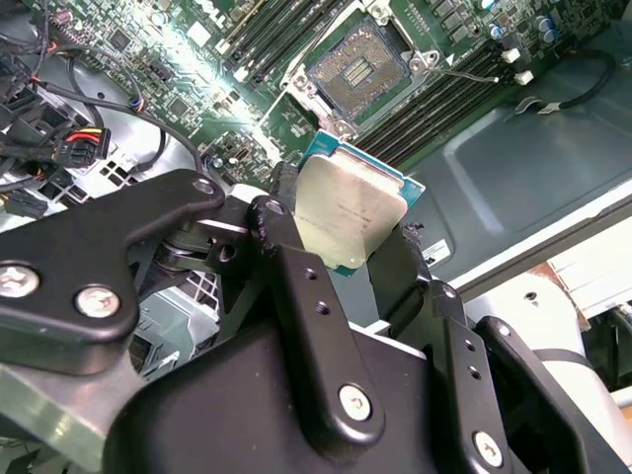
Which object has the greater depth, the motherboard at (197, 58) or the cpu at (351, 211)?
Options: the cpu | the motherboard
the motherboard

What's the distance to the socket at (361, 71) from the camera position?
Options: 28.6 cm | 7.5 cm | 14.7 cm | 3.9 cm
28.6 cm

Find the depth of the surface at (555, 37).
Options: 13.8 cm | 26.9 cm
26.9 cm

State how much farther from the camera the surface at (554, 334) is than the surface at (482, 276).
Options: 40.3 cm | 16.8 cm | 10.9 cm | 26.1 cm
16.8 cm

